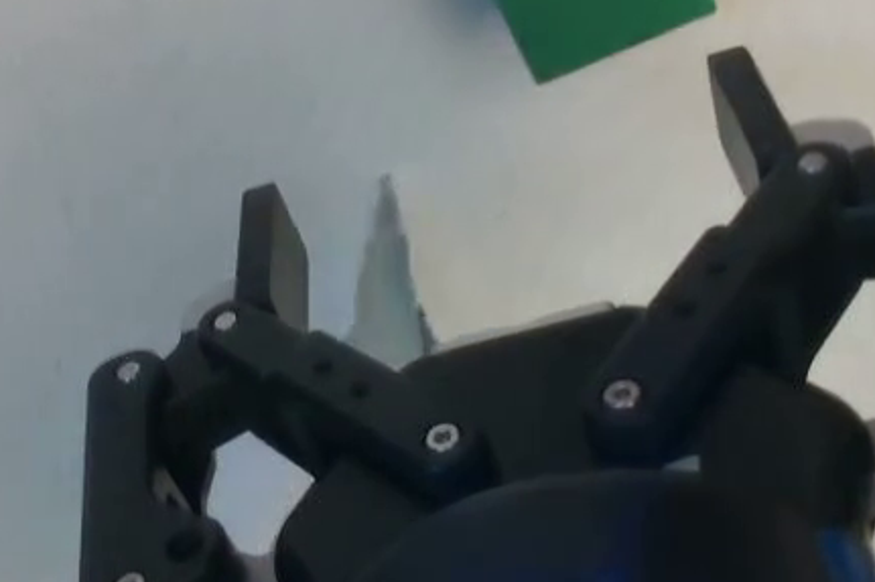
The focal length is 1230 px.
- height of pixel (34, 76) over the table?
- about 0 millimetres
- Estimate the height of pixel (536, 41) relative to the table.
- about 53 millimetres
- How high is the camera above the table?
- about 337 millimetres
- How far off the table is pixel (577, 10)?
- about 53 millimetres
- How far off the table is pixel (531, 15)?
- about 53 millimetres
